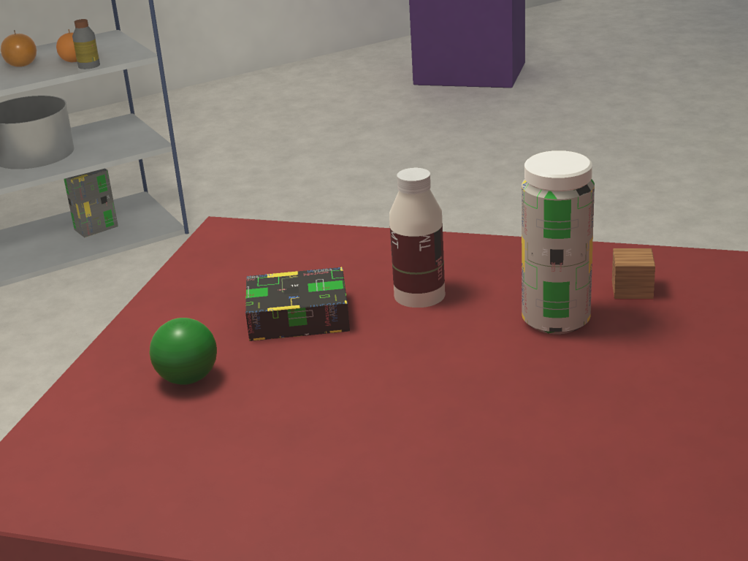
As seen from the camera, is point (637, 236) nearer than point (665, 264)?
No

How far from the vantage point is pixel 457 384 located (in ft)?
3.137

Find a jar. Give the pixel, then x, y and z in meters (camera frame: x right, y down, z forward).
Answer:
(556, 241), at (0.154, -0.033, 0.967)

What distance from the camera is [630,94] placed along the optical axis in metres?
3.619

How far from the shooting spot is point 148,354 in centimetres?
103.0

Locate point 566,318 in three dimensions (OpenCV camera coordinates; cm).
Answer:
(16.8, 3.3, 100.2)

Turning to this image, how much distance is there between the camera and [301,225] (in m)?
1.250

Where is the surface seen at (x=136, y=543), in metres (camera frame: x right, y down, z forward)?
(-0.167, 0.185, 0.805)

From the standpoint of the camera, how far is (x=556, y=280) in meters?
0.985

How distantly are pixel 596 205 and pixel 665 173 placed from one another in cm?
27.7

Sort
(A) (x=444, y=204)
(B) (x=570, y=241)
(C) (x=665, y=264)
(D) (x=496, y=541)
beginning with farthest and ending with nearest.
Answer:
(A) (x=444, y=204), (C) (x=665, y=264), (B) (x=570, y=241), (D) (x=496, y=541)

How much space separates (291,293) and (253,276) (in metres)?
0.054

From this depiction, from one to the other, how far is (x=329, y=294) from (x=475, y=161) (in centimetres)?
222.7

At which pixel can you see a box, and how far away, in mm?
(296,304), 1032 mm

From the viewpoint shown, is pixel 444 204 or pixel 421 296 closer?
pixel 421 296

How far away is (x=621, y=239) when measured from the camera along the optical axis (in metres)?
2.735

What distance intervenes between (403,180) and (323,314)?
0.140 meters

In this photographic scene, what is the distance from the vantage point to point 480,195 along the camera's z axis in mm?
3013

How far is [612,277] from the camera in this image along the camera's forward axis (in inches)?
42.81
